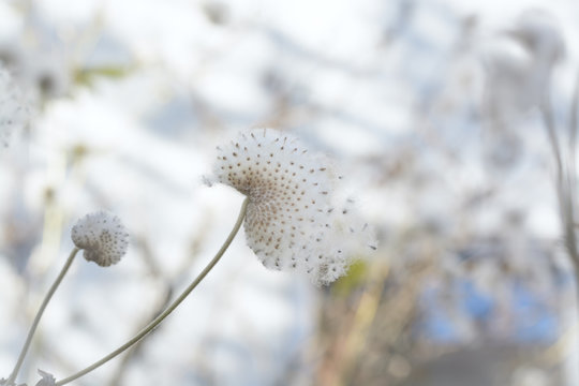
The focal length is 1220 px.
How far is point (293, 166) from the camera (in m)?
0.233
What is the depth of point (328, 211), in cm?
23.5
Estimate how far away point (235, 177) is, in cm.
23.1
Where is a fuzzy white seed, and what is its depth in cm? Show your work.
Location: (291, 206)
Edge pixels: (239, 135), (344, 272)
Apparent span = √((344 − 239)² + (272 − 135)²) = 173 px
Actual span ≈ 3.3 cm
Distance from the camera = focal length × actual span / apparent span = 1220 × 3.3 / 173 = 23.3 cm
